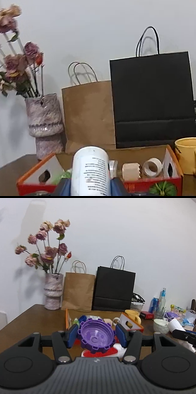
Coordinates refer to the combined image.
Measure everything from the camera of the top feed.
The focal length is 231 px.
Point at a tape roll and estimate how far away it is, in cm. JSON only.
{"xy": [153, 166], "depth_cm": 58.0}
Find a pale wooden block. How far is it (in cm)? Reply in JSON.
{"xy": [130, 170], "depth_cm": 57.2}
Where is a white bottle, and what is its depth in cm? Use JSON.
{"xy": [90, 182], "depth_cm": 12.8}
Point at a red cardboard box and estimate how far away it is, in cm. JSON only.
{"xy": [149, 183], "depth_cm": 39.8}
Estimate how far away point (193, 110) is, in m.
0.633
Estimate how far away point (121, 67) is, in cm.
69.9
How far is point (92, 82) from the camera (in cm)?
84.6
